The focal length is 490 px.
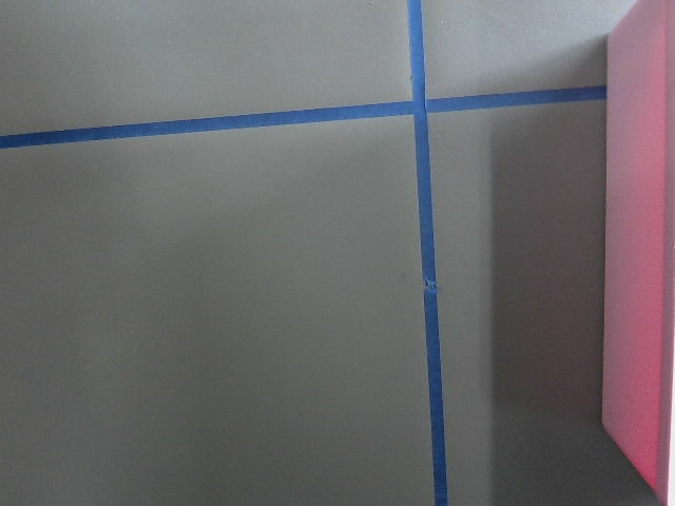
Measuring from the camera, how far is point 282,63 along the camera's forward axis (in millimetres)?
370

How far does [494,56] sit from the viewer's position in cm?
35.8

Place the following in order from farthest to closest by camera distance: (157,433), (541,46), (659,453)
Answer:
(157,433), (541,46), (659,453)

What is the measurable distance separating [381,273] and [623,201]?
173 millimetres

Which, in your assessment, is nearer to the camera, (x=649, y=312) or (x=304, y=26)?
(x=649, y=312)

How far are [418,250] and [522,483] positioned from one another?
0.648 feet

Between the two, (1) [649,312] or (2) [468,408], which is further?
(2) [468,408]

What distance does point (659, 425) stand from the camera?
0.279m

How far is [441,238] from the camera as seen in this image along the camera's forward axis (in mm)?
371

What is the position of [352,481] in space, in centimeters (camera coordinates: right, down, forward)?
(1.2, 17.8, 38.8)

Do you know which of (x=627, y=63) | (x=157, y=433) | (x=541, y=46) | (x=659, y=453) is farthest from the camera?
(x=157, y=433)

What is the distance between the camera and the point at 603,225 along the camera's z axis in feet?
1.184

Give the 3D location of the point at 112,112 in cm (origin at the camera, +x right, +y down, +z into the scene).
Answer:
(-17.6, -11.2, 38.3)

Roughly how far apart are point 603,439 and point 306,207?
0.287m

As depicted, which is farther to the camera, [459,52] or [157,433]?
[157,433]

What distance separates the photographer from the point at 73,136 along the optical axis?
1.267 feet

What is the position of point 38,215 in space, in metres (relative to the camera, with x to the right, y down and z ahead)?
(-0.240, -0.032, 0.393)

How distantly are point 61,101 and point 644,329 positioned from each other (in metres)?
0.446

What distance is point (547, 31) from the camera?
1.163 ft

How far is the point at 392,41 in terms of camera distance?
1.191ft

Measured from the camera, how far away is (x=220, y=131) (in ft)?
1.238

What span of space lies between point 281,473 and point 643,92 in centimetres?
37.1

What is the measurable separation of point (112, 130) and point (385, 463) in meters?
0.338
